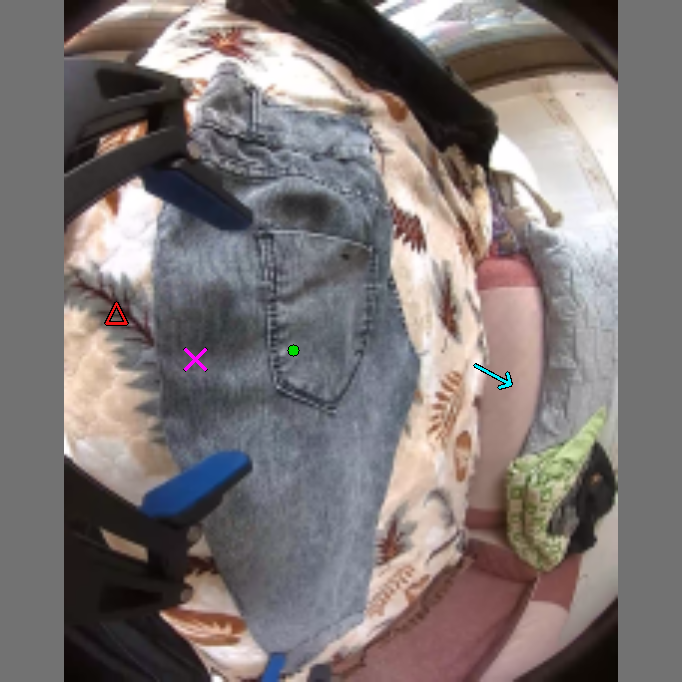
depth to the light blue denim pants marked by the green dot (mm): 168
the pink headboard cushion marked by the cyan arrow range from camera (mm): 521
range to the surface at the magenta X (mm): 123
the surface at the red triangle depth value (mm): 115
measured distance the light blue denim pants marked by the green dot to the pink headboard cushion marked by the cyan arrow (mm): 605
